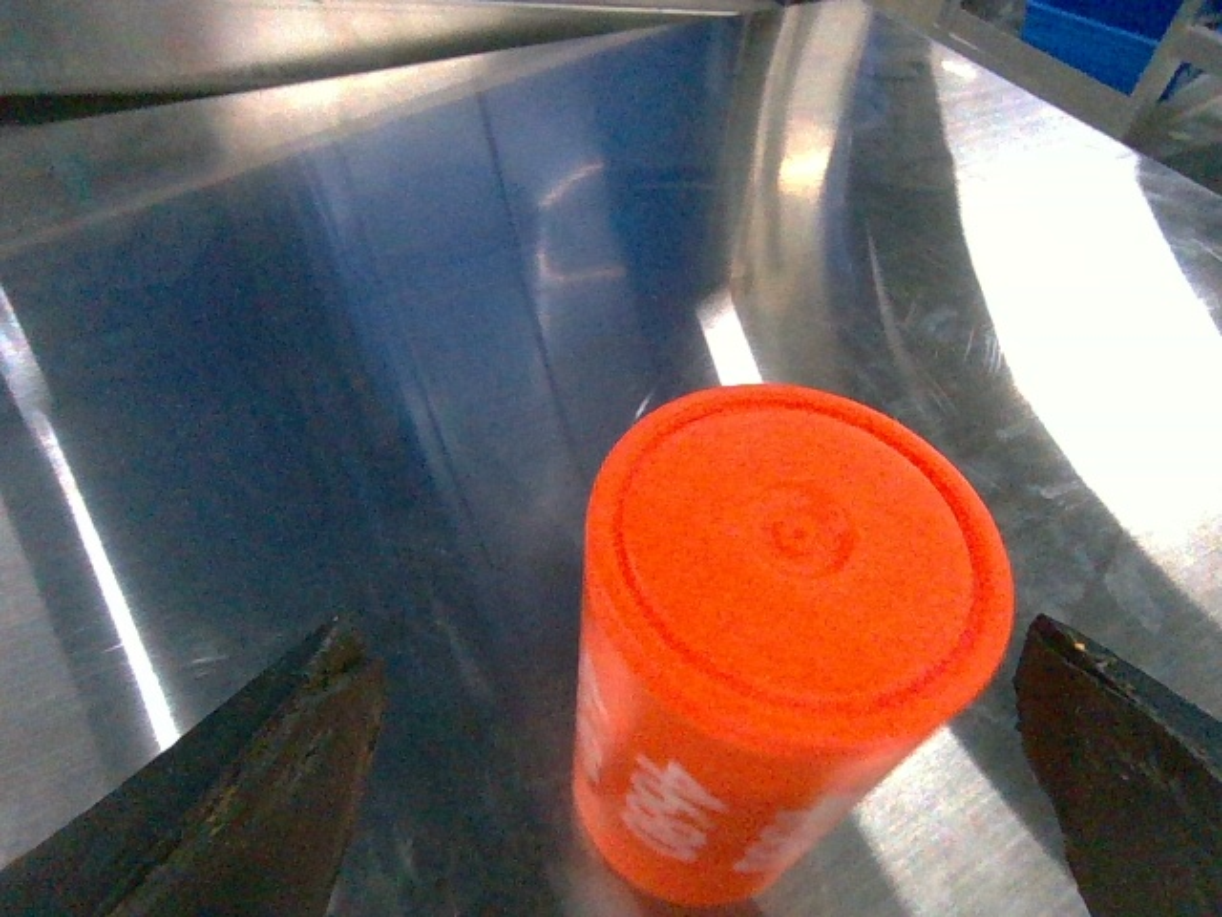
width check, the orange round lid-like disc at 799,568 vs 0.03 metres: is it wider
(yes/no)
yes
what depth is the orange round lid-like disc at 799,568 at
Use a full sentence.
Seen from the camera, the orange round lid-like disc at 799,568 lies at a depth of 8.4 centimetres.
